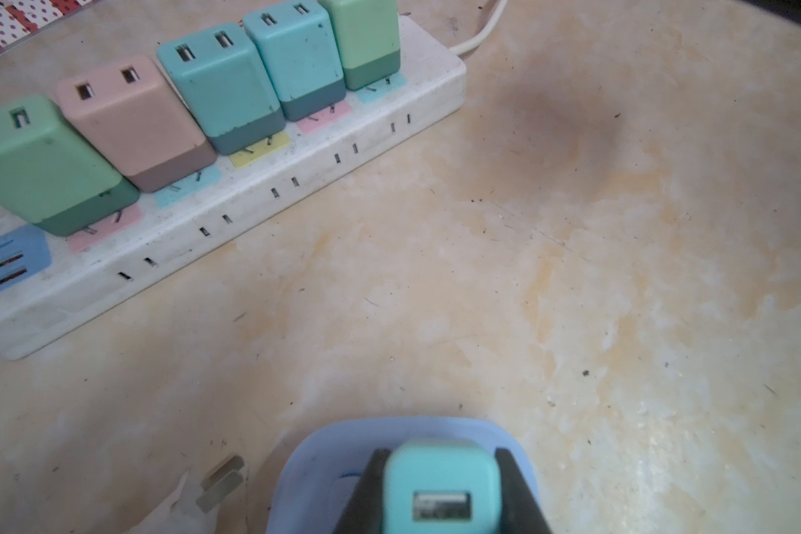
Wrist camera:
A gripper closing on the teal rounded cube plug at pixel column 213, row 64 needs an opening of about 4.0cm.
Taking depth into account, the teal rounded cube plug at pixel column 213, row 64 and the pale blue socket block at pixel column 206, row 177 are 5.4cm apart.
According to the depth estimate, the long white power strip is 17.2cm from the camera.
